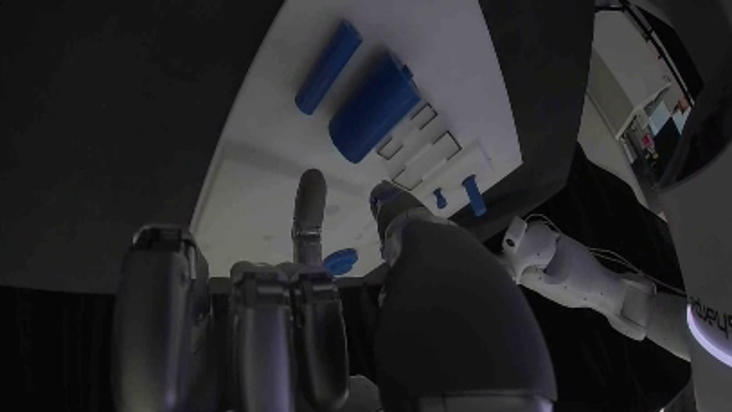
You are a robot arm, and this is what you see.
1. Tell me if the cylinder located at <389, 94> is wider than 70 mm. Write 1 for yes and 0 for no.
0
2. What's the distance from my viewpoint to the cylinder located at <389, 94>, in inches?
Looks like 5.2 in.
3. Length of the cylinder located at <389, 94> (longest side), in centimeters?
6.1 cm, roughly.
